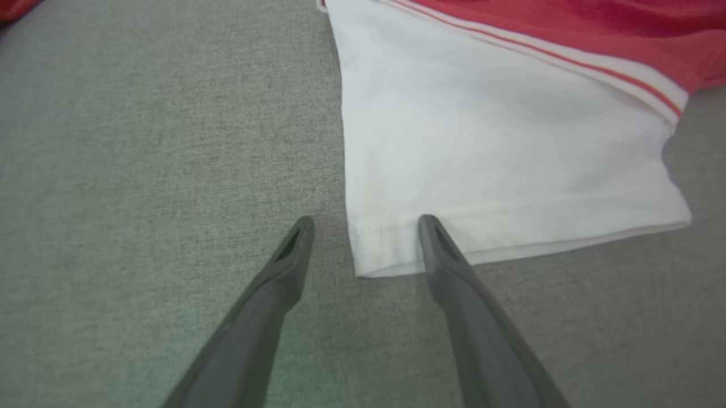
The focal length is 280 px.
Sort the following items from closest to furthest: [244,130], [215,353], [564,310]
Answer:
[215,353]
[564,310]
[244,130]

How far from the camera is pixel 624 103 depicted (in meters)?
0.114

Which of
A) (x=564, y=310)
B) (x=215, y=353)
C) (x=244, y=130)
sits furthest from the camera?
(x=244, y=130)

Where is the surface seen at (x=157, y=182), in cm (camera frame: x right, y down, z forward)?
(-8.4, -1.4, 10.9)

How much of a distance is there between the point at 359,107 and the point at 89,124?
4.93 inches

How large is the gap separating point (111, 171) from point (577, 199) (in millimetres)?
196

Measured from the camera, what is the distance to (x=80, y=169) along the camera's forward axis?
111 mm

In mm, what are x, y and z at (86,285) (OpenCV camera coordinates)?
(-102, 25, 95)

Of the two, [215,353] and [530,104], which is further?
[530,104]

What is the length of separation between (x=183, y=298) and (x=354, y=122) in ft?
0.315

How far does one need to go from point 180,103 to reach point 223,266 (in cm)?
8.3

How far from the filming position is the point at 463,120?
0.401 ft

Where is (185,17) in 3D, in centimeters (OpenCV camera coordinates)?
(-10.3, -11.5, 15.0)

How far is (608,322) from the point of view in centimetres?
9.5

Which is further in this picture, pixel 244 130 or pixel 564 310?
pixel 244 130

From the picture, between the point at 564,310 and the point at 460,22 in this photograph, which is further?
the point at 460,22

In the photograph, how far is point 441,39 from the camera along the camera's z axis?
0.123 m

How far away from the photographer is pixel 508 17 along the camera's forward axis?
13.3 centimetres

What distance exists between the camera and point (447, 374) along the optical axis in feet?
0.296

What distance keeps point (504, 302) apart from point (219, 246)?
107mm

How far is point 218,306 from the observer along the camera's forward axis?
0.094 metres

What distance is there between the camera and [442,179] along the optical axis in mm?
113

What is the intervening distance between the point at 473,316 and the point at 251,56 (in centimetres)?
15.1
